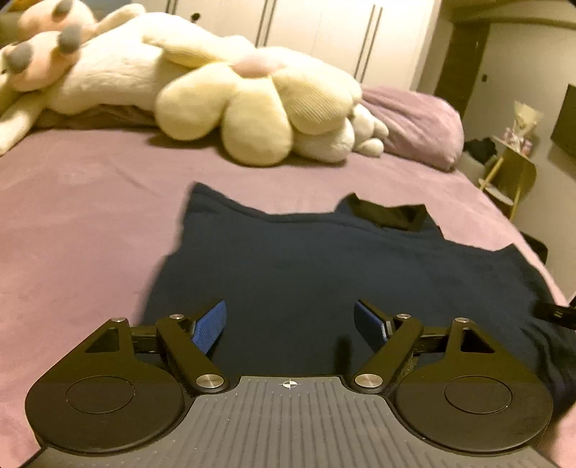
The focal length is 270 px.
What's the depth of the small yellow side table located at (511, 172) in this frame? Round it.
1.74 m
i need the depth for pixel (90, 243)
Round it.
0.27 m
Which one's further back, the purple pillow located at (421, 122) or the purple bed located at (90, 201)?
the purple pillow
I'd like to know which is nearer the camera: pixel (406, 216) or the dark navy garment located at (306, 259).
the dark navy garment located at (306, 259)
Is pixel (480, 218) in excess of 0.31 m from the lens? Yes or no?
yes
